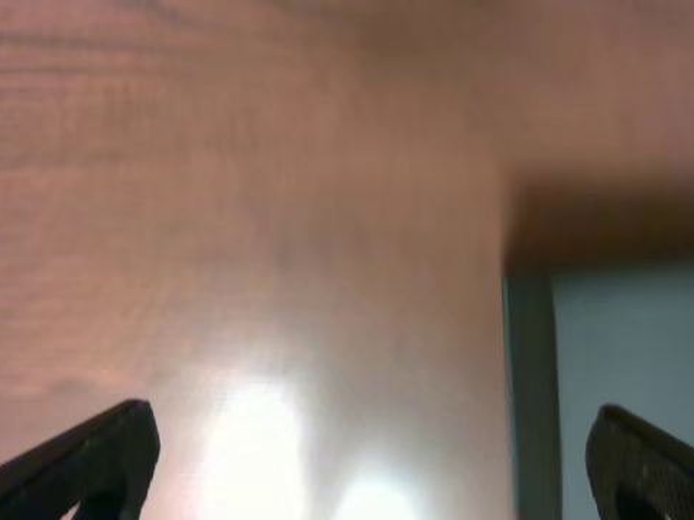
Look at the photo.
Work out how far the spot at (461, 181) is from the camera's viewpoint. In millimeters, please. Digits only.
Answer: 302
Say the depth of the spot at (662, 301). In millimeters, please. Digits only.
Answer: 307
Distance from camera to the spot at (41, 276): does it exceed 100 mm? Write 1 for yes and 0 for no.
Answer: 1
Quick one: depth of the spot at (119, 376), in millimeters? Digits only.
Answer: 316
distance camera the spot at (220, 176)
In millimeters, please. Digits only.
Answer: 303
